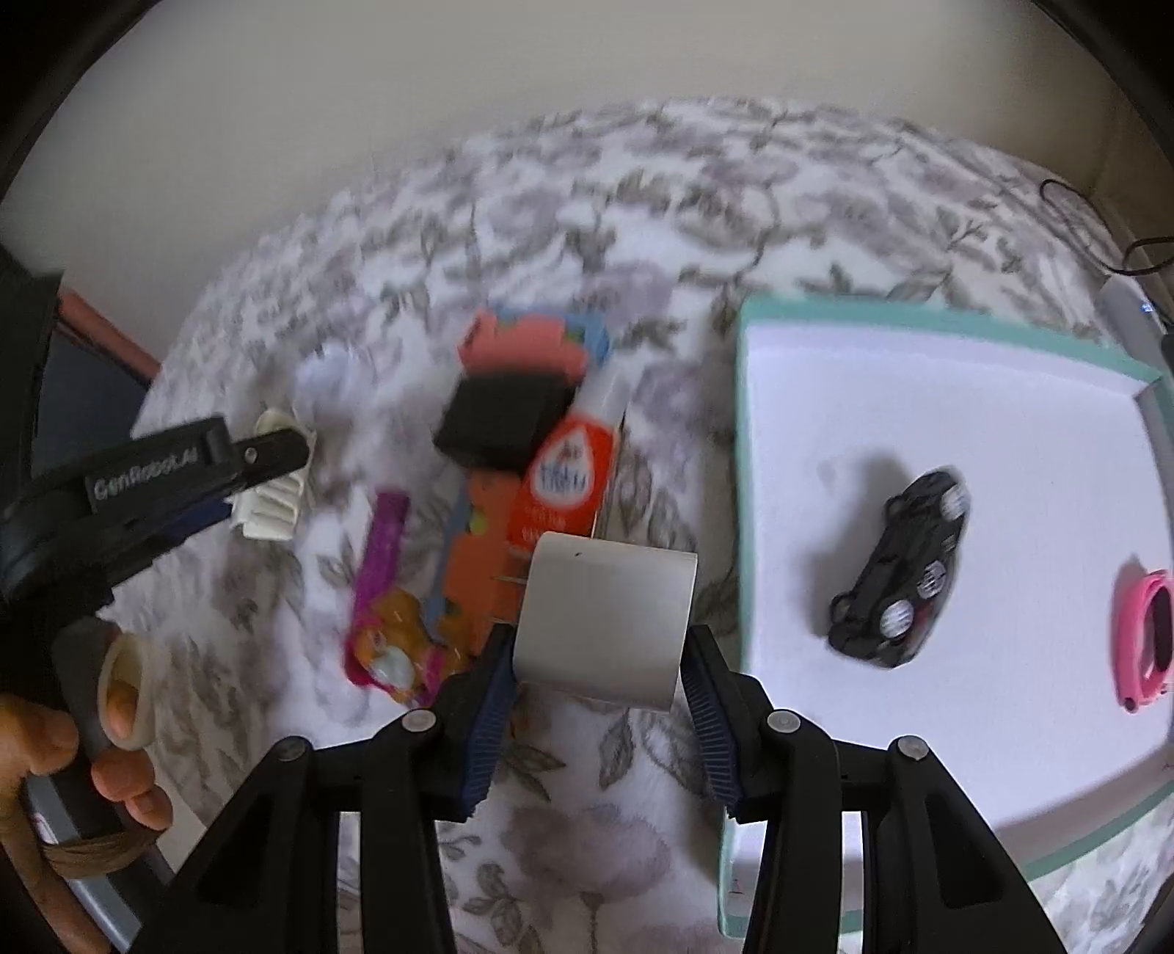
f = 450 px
To grab the black toy car, should the gripper move toward the right or left side of the image? -> right
If this image were mirrored top-to-bottom, would the black toy car then be to the left or right of the grey card seen at (608, 617)? -> right
